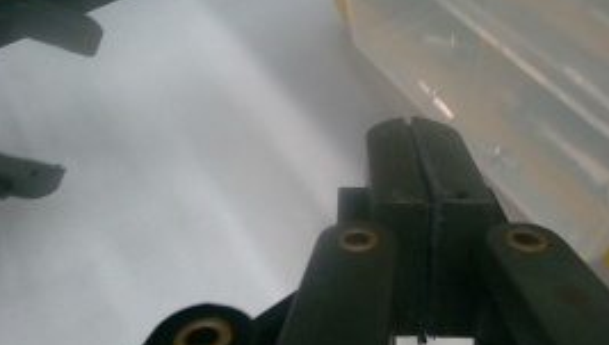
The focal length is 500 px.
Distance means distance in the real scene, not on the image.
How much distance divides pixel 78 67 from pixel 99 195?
0.120 m

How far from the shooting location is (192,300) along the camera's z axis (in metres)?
0.270

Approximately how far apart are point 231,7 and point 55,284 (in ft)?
0.755

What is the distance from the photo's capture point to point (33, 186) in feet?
0.739

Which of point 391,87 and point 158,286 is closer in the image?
point 158,286

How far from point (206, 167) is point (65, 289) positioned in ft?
0.321

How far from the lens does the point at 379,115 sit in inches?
12.37

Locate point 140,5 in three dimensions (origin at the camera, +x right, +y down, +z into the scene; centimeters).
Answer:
(-13.2, -13.6, 41.2)

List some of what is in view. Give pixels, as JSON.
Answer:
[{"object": "clear drawer", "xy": [569, 37]}]

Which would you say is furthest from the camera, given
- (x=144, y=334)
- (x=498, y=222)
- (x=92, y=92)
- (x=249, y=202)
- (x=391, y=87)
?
(x=92, y=92)

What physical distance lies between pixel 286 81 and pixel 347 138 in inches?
2.62

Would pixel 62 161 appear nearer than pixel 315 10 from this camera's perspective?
Yes

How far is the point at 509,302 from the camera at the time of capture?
0.063m

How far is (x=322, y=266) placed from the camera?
6.9 cm

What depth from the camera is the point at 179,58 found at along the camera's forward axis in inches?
14.60

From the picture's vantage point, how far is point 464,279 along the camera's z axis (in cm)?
8.0

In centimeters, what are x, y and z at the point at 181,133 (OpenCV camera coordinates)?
(-7.8, -2.6, 33.1)

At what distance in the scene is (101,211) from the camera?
0.309 meters
